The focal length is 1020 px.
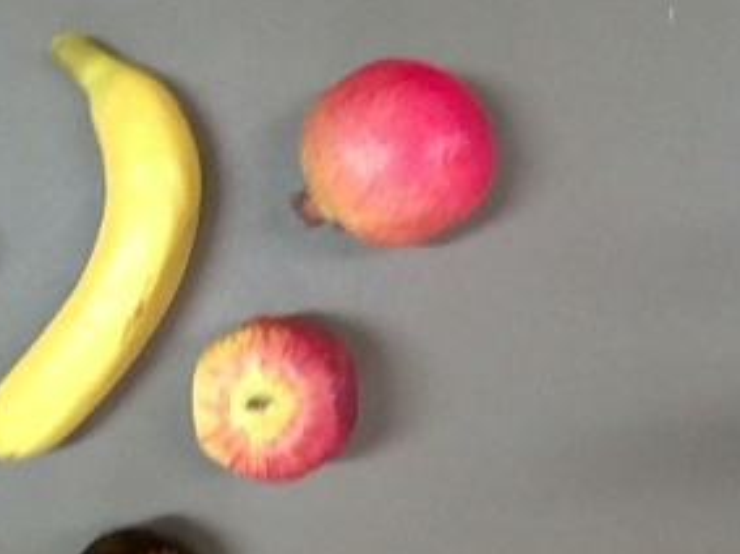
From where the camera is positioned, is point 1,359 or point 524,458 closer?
point 524,458

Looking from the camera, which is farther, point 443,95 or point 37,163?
point 37,163

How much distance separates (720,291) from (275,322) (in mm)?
200

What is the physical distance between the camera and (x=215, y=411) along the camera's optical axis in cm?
42.0

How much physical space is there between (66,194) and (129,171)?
0.06 metres

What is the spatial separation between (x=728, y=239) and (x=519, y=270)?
97mm

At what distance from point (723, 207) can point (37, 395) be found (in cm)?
31.3

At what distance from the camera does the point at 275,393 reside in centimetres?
41.7

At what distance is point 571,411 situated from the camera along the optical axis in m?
0.46

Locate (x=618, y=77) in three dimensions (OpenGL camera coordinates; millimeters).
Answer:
(112, 89, -454)

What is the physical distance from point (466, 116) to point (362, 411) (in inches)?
5.86

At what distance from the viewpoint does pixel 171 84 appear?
484 millimetres

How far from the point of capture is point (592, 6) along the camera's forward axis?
1.494 ft

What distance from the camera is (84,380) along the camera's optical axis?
45.5 centimetres

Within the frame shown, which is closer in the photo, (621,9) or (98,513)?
(621,9)

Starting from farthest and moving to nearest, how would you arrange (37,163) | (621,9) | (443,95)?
(37,163)
(621,9)
(443,95)

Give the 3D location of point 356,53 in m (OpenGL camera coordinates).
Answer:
(-0.004, 0.099, -0.471)

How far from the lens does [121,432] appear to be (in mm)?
493

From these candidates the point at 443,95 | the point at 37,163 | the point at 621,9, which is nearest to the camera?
the point at 443,95

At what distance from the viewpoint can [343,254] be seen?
475mm

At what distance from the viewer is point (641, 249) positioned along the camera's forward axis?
1.492 ft

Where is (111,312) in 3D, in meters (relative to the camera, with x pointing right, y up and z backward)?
(-0.108, -0.016, -0.449)

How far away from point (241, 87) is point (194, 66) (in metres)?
0.02
